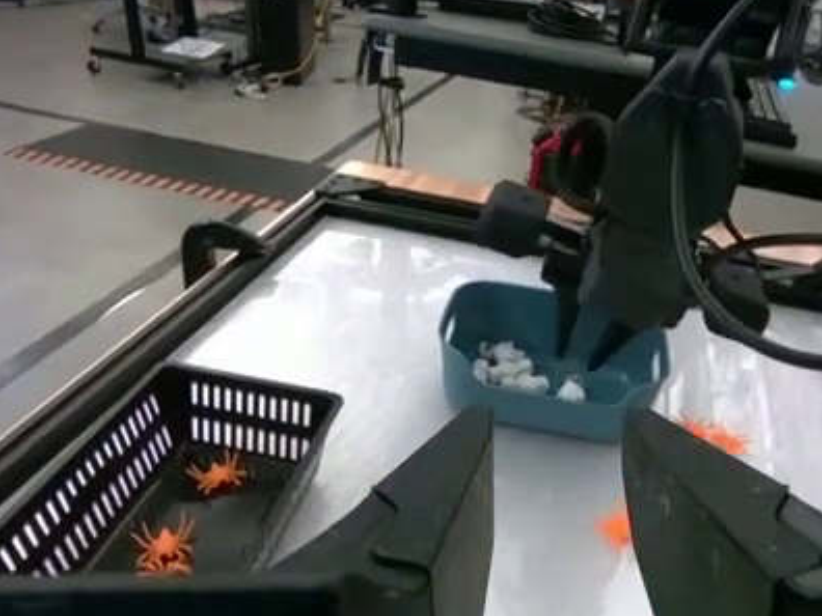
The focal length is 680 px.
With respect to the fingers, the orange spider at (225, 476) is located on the left.
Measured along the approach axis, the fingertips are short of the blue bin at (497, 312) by 39 cm.
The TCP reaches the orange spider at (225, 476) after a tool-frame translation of 17 cm left, 16 cm down and 23 cm forward.
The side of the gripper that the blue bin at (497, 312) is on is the left.
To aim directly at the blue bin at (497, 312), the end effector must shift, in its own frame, down.
